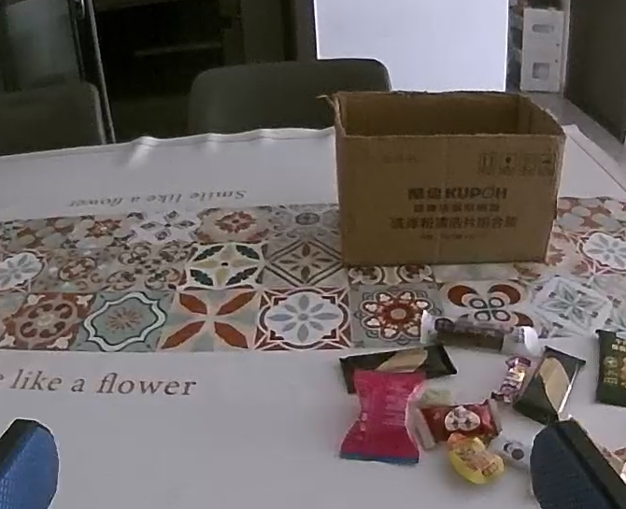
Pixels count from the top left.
Distance of pixel x=254, y=470 from the lens (cm)?

~39.0 centimetres.

Between pixel x=101, y=38 and pixel x=304, y=203, what's the distance (cm)?

~139.7 centimetres.

How far does the camera sit from pixel x=604, y=184 (cm)?

~76.3 centimetres.

how far apart pixel x=254, y=470 and pixel x=604, y=184
In cm, please.

~65.2 centimetres.

Say whether pixel x=600, y=358 sits closer to the lens than pixel x=180, y=1 does.

Yes.

Q: distance between pixel x=180, y=1 and pixel x=600, y=358 (cm)?

~174.5 centimetres.

What's the range from the camera to pixel x=101, y=38 (cm)?

~175.4 centimetres.

